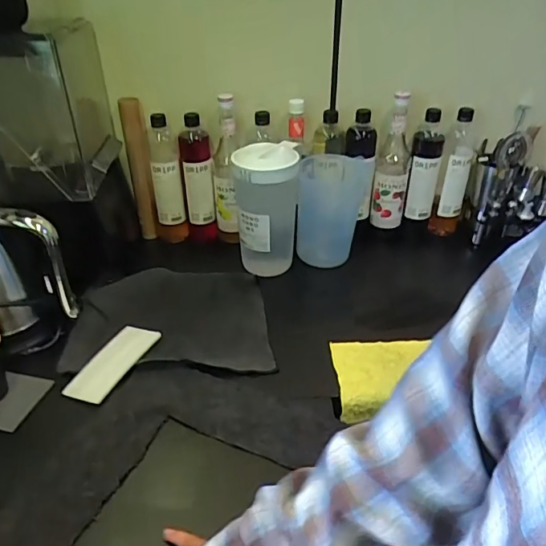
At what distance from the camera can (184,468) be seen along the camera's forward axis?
63.5cm

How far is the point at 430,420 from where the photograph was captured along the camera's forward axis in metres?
0.422

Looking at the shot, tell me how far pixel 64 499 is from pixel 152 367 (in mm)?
221

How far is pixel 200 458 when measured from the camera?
0.648 m

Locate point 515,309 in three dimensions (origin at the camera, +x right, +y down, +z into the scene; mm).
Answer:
(166, 25, 339)

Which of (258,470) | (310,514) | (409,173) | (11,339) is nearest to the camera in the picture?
(310,514)

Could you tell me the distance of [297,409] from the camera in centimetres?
72.0

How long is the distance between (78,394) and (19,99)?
0.441 meters

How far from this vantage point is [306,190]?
939mm

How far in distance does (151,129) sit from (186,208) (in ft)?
0.611

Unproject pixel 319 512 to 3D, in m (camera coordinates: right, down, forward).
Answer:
(0.042, 0.218, 0.449)

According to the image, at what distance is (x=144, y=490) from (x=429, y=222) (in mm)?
825

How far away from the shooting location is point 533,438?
0.273 meters

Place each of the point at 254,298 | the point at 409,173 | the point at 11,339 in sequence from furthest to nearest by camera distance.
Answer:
the point at 409,173 → the point at 254,298 → the point at 11,339

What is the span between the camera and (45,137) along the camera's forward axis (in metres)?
0.795

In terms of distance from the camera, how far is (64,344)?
0.812m

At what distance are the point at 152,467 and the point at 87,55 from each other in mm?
673

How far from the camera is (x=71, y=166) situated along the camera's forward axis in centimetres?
81.6

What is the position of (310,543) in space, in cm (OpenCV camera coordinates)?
(3.4, 24.4, 44.6)

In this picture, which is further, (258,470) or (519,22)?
(519,22)

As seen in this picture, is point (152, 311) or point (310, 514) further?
point (152, 311)

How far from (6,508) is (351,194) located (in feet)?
2.597

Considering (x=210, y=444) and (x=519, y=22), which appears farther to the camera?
(x=519, y=22)
